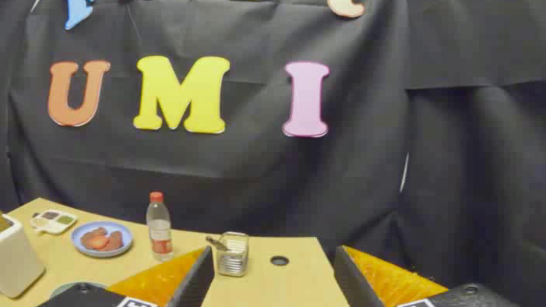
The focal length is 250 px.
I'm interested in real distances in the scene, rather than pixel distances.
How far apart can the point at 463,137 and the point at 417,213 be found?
37.9 centimetres

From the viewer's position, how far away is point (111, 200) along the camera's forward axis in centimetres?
87.3

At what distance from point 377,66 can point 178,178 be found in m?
0.92

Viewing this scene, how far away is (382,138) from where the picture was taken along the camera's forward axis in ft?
3.02

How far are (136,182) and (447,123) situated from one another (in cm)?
118.4

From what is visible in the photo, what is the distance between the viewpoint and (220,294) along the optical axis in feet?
1.62

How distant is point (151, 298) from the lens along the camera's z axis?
0.08m

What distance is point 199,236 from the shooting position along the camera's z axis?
2.514 ft

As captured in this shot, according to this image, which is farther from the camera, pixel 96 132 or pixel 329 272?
pixel 96 132

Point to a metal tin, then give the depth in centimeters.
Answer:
(234, 252), 53.5 centimeters

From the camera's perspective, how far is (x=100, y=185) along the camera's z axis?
33.71 inches

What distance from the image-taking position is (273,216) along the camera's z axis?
98.7 cm

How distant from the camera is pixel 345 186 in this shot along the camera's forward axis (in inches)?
38.12

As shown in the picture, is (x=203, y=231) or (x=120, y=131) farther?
(x=203, y=231)

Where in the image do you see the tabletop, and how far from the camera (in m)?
(289, 305), 0.469 m

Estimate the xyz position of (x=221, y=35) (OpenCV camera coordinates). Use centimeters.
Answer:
(-19.8, -50.5, 83.3)

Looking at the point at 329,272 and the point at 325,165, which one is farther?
the point at 325,165

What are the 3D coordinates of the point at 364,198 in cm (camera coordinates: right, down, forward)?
(36.9, 21.4, 96.5)

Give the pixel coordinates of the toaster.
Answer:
(2, 255)

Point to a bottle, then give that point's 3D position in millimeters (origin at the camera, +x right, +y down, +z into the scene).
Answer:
(157, 226), at (-298, 220, 577)

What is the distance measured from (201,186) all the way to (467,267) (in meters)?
1.01

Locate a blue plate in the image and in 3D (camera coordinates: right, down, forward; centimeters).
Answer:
(101, 238), at (-52.3, 30.9, 58.8)
